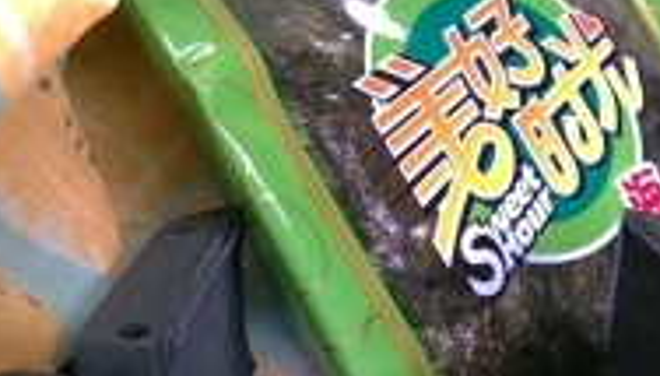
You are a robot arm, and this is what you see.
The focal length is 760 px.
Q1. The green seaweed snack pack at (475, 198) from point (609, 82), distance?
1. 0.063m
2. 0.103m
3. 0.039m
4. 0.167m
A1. 3. 0.039m

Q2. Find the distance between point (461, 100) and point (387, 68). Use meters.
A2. 0.013m.

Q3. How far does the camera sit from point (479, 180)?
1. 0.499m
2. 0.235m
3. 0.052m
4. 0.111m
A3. 4. 0.111m

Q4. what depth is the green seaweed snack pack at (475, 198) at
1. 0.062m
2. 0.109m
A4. 2. 0.109m

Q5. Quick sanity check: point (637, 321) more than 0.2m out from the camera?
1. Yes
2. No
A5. 2. No

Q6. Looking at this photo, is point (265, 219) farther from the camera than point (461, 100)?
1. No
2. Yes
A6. 1. No

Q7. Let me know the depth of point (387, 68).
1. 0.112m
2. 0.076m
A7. 1. 0.112m

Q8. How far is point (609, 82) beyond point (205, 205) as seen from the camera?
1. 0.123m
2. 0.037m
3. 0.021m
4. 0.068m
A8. 3. 0.021m

